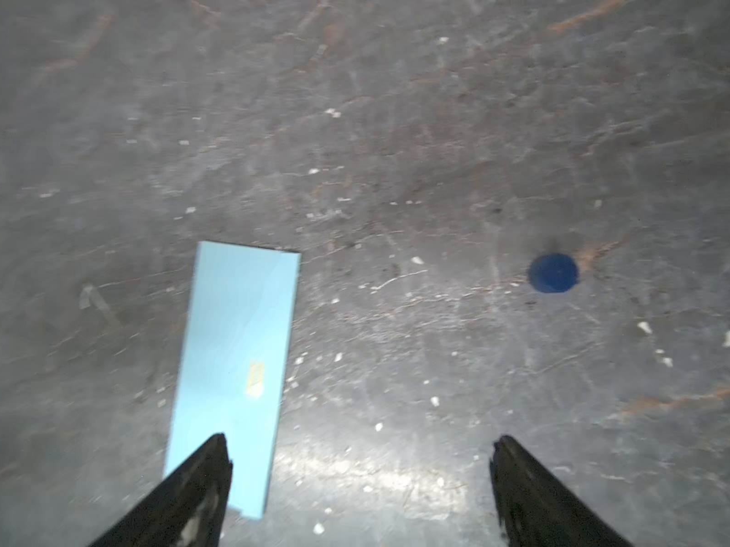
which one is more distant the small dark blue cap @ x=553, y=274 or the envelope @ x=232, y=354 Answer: the envelope
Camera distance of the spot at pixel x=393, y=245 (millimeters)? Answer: roughly 259 mm
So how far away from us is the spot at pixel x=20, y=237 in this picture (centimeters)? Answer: roughly 37.5 cm
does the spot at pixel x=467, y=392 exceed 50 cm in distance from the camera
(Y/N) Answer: N
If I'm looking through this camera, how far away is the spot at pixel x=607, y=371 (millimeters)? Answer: roughly 216 mm
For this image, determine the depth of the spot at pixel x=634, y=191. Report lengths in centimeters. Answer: roughly 22.0 cm
